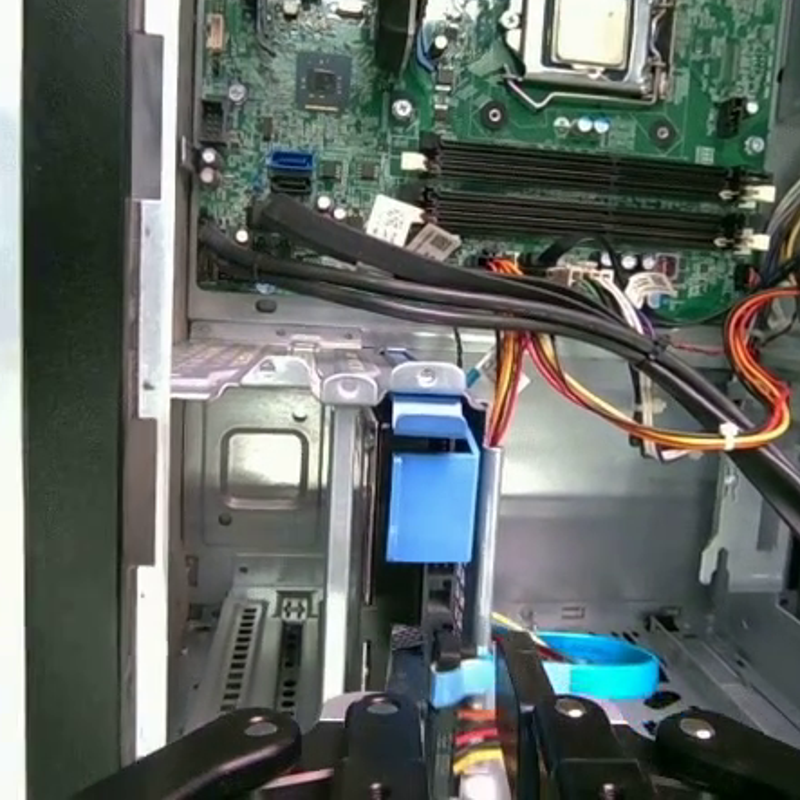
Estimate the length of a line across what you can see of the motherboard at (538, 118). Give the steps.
Physical span: about 24.5 cm
Edges: (198, 104), (768, 128)
Span in pixels = sqrt((768 - 198)^2 + (128 - 104)^2) = 571 px
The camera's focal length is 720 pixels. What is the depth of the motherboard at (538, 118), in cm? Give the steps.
Depth = focal length * physical span / span in pixels = 720 * 24.5 / 571 = 30.9 cm
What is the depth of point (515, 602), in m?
0.343
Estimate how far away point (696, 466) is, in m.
0.349
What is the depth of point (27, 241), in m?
0.135
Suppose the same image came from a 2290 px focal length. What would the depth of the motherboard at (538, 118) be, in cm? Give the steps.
Depth = focal length * physical span / span in pixels = 2290 * 24.5 / 571 = 98.3 cm
